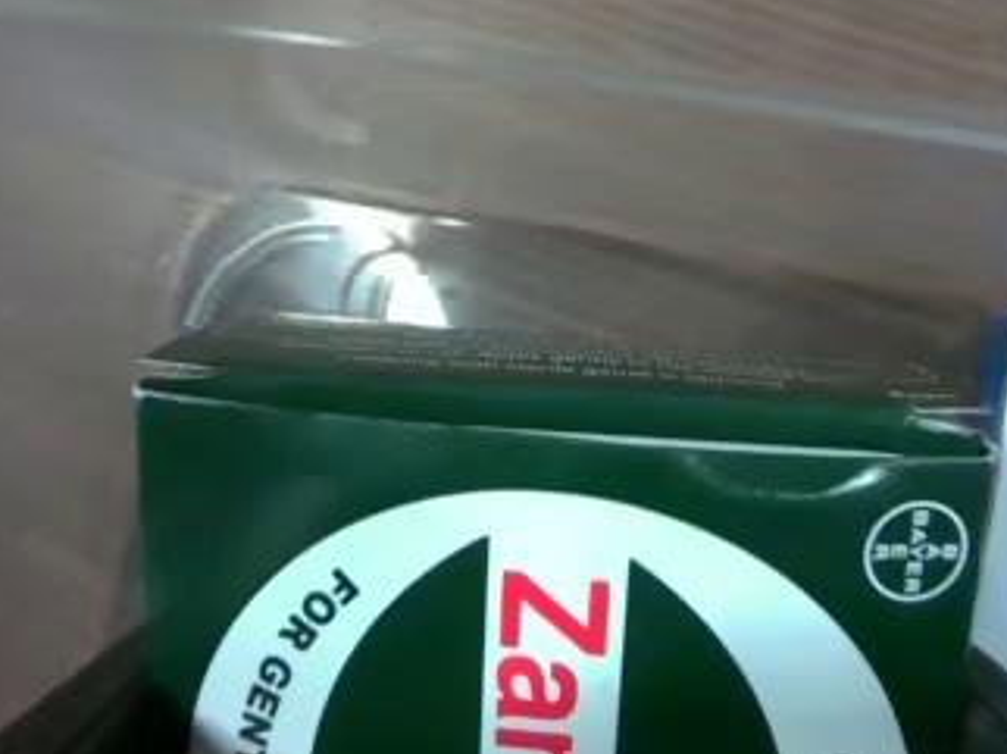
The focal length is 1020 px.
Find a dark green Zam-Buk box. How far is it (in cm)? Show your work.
Location: (561, 574)
Edge pixels: (148, 586), (974, 586)
Size in the image = 974 − 148 = 826 px
Physical size ≈ 5.8 cm
Depth = focal length × physical size ÷ size in the image = 1020 × 5.8 ÷ 826 = 7.2 cm
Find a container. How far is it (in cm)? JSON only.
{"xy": [789, 26], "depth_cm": 14.9}
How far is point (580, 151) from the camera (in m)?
0.15
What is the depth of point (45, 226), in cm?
17.6
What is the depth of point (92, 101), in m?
0.18
